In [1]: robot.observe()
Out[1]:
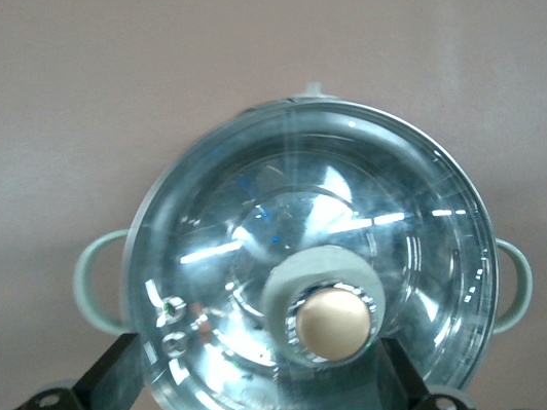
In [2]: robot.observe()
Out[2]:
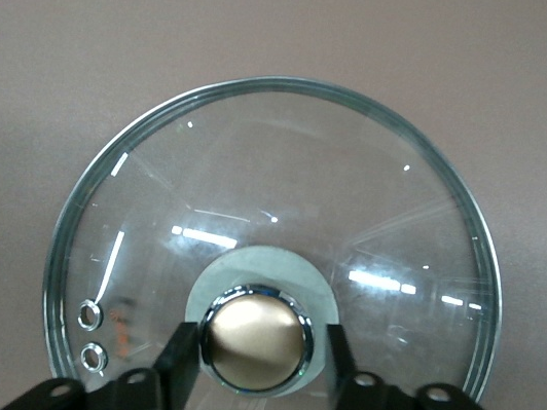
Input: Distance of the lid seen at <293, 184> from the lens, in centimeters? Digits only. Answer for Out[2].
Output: 21.3
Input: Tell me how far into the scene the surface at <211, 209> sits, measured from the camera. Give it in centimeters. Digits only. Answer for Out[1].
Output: 27.9
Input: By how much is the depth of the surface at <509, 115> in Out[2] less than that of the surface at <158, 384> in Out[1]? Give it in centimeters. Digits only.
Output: 3.6
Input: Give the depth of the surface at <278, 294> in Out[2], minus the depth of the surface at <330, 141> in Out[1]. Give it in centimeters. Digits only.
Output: -10.7
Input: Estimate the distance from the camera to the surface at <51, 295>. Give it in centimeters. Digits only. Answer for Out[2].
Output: 21.9
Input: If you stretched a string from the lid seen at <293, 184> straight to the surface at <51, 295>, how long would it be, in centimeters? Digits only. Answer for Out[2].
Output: 14.5
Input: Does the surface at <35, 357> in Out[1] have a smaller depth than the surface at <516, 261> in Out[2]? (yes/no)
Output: No
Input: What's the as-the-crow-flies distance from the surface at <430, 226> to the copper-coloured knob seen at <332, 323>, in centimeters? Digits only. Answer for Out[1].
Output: 12.5
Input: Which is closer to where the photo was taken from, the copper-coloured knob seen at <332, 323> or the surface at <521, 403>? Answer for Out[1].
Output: copper-coloured knob seen at <332, 323>
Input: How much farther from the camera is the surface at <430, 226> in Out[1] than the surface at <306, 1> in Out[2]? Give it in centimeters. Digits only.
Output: 6.0
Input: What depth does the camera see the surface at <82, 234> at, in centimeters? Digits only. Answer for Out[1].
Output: 37.6
